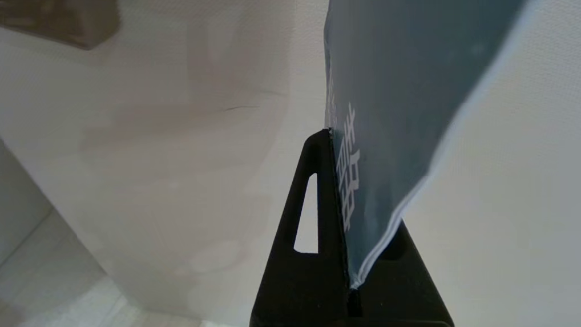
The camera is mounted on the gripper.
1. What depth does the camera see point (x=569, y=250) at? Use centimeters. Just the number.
24.9
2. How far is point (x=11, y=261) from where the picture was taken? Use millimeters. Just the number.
846
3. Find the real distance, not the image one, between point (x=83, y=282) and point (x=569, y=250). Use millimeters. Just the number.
931
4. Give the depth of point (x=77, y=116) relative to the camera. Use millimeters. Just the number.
234
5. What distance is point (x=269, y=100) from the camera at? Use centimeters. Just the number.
18.9
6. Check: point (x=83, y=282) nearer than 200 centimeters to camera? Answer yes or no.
yes
